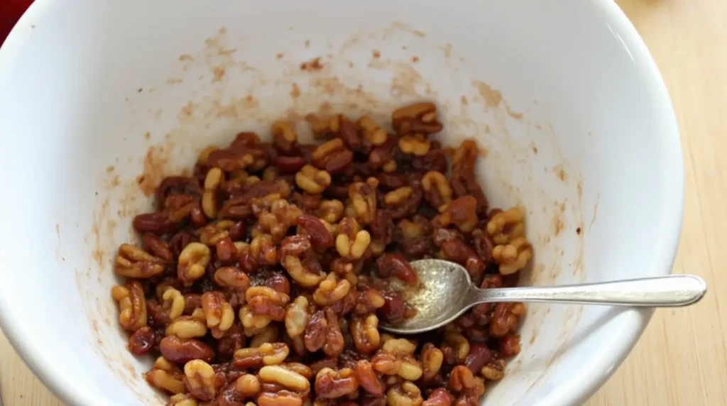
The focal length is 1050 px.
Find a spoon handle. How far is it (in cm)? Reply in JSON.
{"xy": [605, 292], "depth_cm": 45.7}
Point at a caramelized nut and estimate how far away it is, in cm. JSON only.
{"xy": [137, 262], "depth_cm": 56.3}
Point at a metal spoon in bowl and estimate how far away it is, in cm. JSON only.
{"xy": [461, 294], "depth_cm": 56.0}
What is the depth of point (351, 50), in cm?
59.1
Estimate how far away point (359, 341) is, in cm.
54.1
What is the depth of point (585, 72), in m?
0.51
